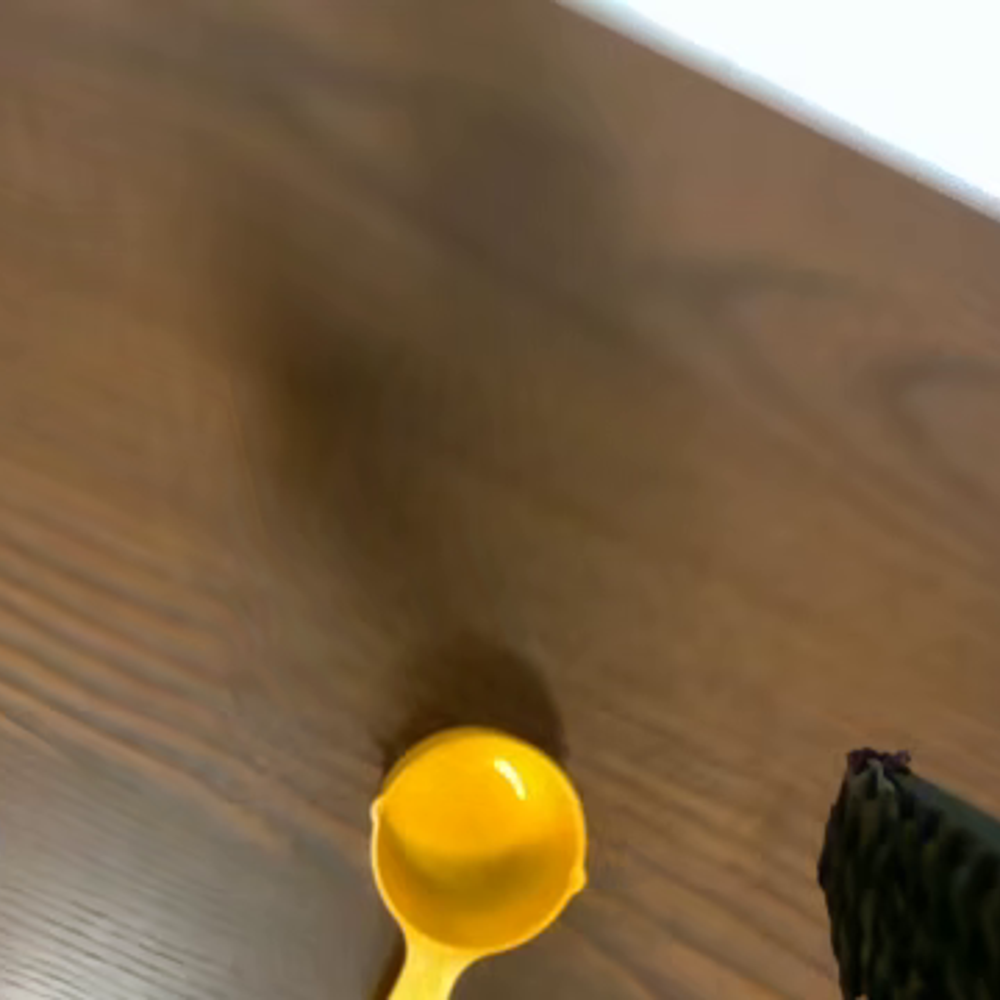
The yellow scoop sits 21.6 centimetres from the gripper's fingertips.
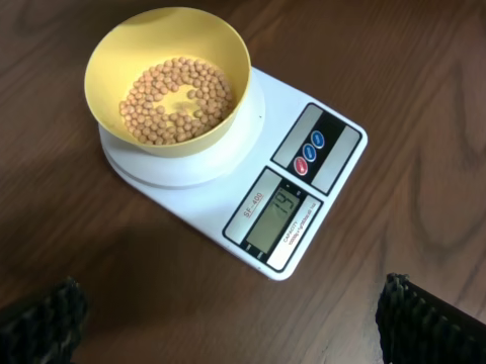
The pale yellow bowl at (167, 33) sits 23.8 centimetres from the gripper's fingertips.
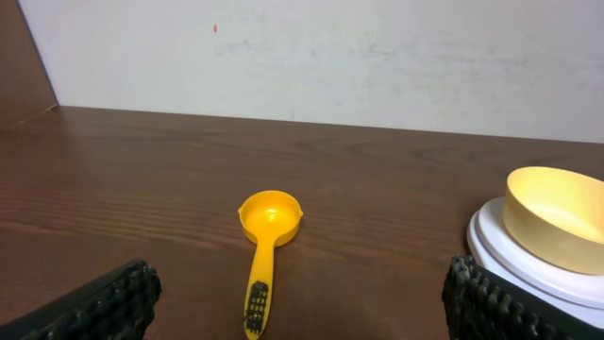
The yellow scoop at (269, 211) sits 25.8 centimetres from the gripper's fingertips.
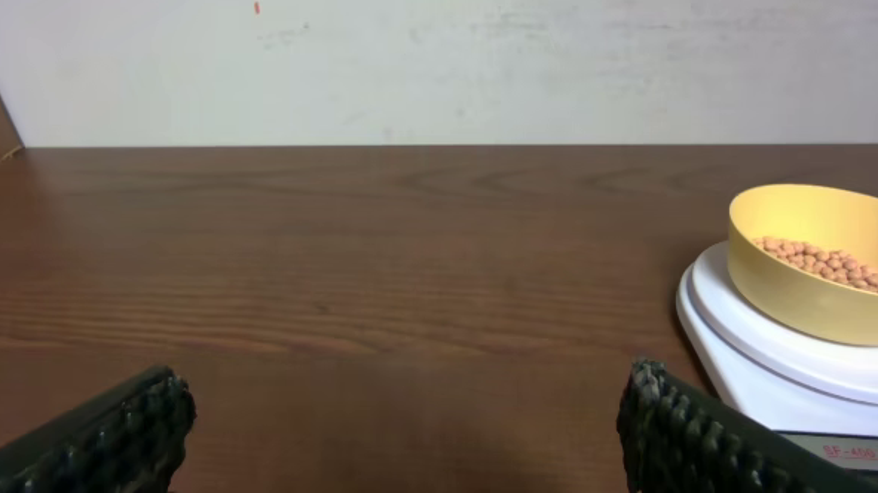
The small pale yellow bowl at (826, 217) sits 35.8 centimetres from the gripper's fingertips.
